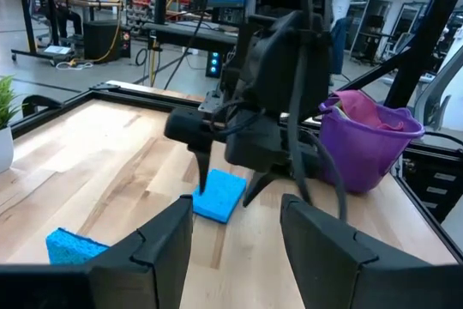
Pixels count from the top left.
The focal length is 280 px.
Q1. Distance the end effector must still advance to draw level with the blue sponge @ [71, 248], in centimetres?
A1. 10.0

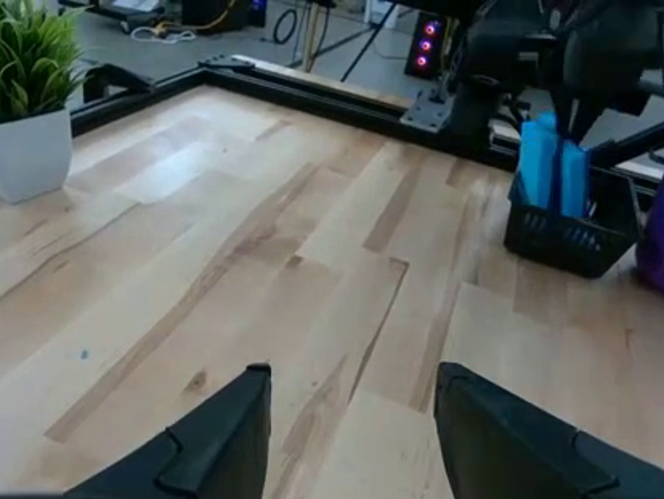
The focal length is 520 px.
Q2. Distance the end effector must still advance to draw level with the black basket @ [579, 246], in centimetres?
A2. 33.6

